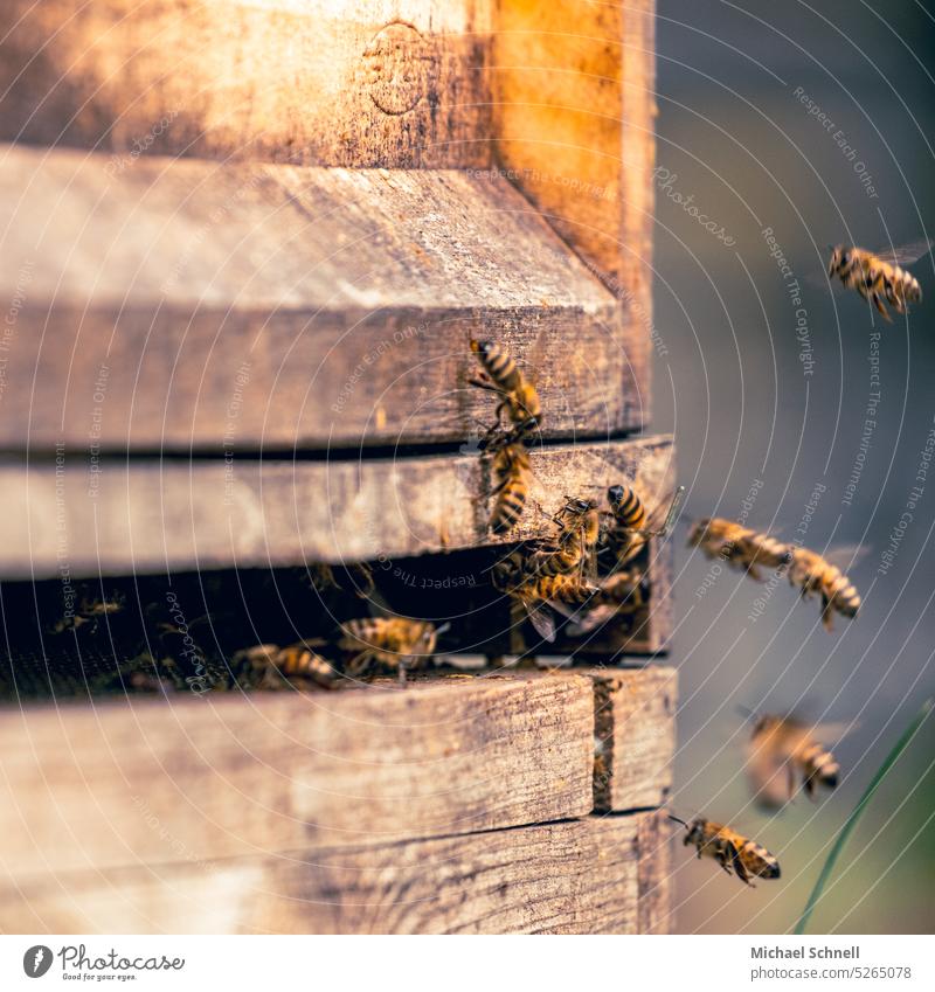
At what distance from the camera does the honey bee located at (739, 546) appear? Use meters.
0.268

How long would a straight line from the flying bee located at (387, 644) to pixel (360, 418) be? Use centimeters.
3.3

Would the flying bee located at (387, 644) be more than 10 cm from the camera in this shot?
Yes

